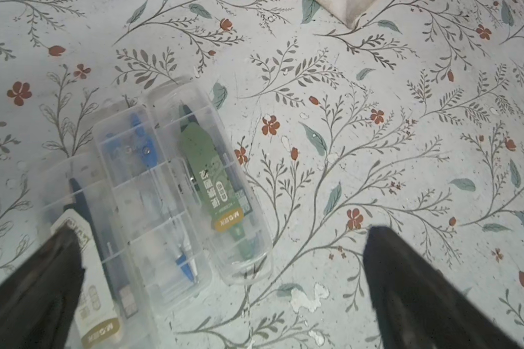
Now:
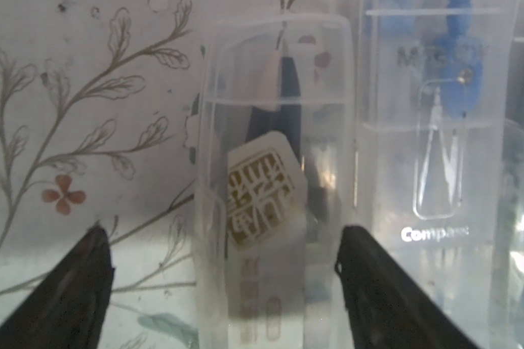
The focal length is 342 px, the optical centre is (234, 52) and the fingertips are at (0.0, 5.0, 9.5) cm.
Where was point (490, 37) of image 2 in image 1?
[155, 130]
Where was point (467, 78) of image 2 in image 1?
[149, 150]
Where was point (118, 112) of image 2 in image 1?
[2, 243]
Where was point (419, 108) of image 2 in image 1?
[133, 170]
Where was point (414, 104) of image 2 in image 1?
[131, 170]
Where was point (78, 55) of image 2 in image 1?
out of view
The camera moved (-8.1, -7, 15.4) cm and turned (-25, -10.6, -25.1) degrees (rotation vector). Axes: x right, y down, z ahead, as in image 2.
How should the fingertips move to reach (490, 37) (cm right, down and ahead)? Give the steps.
Match in image 1: (155, 130)
Lens distortion: small
Corrected for the turn = (155, 130) rotated by (25, 10.6, 25.1) degrees = (225, -44)
Shift in x = 225 - 490 = -265 px
Pixels from centre = 225 - 234 = -9 px
Depth = (focal length · move right - pixels from centre · move ahead) / shift = (342 · (-8.1) - (-9) · 15.4) / (-265) = (-2770.2 - (-138.6)) / (-265) = -2631.6 / (-265) = 9.9 cm
Right of the camera = (x - centre x) · depth / focal length = (490 - 234) · 9.9 / 342 = 7.4 cm
Down from the camera = (y - centre y) · depth / focal length = (37 - 52) · 9.9 / 342 = -0.4 cm
Offset = (right, down, depth) - fingertips = (7.4, -0.4, 9.9) - (0.0, 5.0, 9.5) = (7.4, -5.4, 0.4) cm
Between the fingers? no
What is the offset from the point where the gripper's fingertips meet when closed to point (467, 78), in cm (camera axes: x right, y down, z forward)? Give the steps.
Match in image 1: (149, 150)
Lens distortion: small
Corrected for the turn = (149, 150) rotated by (25, 10.6, 25.1) degrees = (213, -29)
Shift in x = 213 - 467 = -254 px
Pixels from centre = 213 - 234 = -21 px
Depth = (focal length · move right - pixels from centre · move ahead) / shift = (342 · (-8.1) - (-21) · 15.4) / (-254) = (-2770.2 - (-323.4)) / (-254) = -2446.8 / (-254) = 9.6 cm
Right of the camera = (x - centre x) · depth / focal length = (467 - 234) · 9.6 / 342 = 6.5 cm
Down from the camera = (y - centre y) · depth / focal length = (78 - 52) · 9.6 / 342 = 0.7 cm
Offset = (right, down, depth) - fingertips = (6.5, 0.7, 9.6) - (0.0, 5.0, 9.5) = (6.5, -4.3, 0.1) cm
Between the fingers? no
